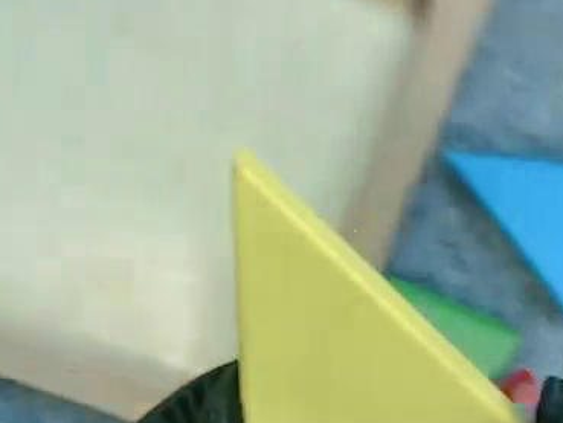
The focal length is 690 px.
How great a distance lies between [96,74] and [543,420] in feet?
0.369

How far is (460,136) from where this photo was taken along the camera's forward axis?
15.2 cm

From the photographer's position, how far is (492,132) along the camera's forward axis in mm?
152

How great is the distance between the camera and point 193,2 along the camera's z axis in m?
0.148

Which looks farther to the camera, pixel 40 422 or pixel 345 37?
pixel 40 422

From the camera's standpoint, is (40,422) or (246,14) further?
(40,422)

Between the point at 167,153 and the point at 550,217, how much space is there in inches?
3.33

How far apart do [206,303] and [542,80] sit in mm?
90

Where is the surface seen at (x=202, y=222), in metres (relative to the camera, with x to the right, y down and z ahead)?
(-0.018, 0.002, 0.155)

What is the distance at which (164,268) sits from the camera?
0.520ft

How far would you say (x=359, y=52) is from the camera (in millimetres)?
147

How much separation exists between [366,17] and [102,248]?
77 mm

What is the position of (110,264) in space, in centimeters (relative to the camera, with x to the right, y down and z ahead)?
(-3.9, 1.2, 15.9)

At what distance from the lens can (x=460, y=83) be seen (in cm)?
15.0

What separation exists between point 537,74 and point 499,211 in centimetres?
3.1

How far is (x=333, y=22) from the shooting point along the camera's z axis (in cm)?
14.6

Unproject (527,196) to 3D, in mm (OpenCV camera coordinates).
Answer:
(53, -3, 146)

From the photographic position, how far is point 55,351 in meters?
0.161

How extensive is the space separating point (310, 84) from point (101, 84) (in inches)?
1.77

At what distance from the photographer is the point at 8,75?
15.4 cm
